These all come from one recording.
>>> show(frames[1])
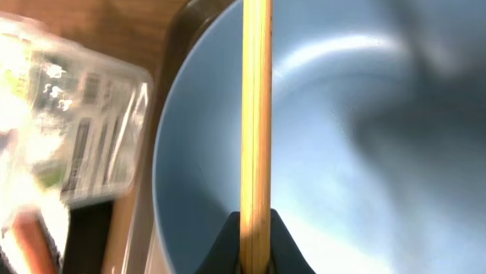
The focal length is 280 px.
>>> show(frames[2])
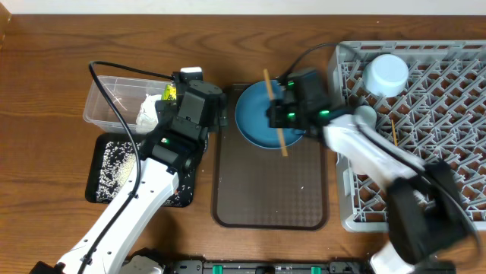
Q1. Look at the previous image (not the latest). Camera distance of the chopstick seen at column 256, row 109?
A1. 7.1 centimetres

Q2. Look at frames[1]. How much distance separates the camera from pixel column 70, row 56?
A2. 17.2 centimetres

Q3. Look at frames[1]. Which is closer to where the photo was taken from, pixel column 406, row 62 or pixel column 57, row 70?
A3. Pixel column 406, row 62

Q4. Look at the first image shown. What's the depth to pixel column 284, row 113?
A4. 17.5 centimetres

